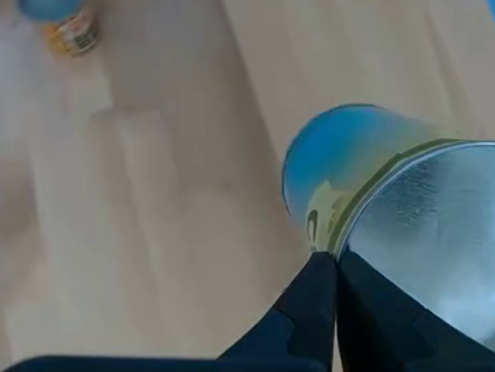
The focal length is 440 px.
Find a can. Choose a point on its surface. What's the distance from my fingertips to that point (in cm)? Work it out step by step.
Where the fingertips would meet: pixel (330, 271), depth ≈ 11.0 cm
Can: pixel (54, 6), depth ≈ 43.6 cm
Forward = object depth − fingertip depth = 43.6 − 11.0 = 32.6 cm
Right of the fingertips ≈ -24.5 cm
Down from the fingertips ≈ -20.6 cm
Total distance = √(forward² + right² + down²) = √(32.6² + (-24.5)² + (-20.6)²) = 45.7 cm
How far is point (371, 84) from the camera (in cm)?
32.4
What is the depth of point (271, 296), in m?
0.422
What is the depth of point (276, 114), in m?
0.314
